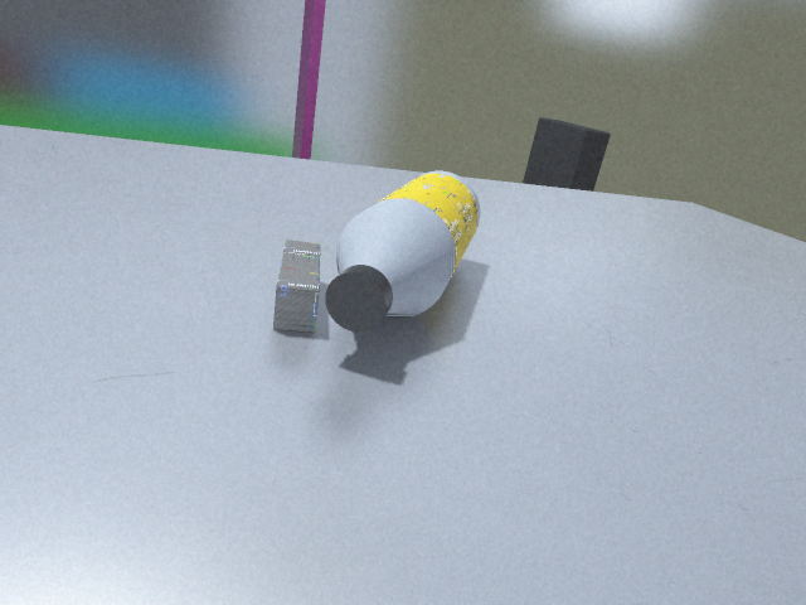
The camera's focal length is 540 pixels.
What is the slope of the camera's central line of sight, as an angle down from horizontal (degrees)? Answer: 23
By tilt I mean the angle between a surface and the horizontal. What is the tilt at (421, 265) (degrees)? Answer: 65
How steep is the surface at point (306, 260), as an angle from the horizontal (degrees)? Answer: 0
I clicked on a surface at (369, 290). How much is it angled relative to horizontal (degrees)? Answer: 90
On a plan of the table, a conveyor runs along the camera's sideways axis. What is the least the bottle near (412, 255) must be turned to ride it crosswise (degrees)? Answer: 10
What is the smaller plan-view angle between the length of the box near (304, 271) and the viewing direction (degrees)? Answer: 12
